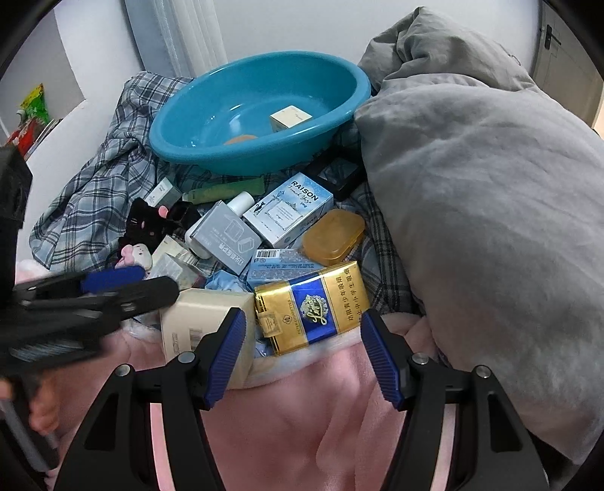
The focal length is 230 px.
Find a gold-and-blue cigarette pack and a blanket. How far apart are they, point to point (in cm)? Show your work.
Gold-and-blue cigarette pack: pixel (317, 306), depth: about 17.3 cm
Blanket: pixel (487, 179), depth: about 8.4 cm
Offset in the image plane: about 11.1 cm
Depth offset = 17.3 - 8.4 = 8.9 cm
Straight-line distance = sqrt(offset in the image plane^2 + depth offset^2) = sqrt(11.1^2 + 8.9^2) = 14.2 cm
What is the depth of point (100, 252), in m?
0.199
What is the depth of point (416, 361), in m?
0.071
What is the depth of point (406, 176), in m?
0.145
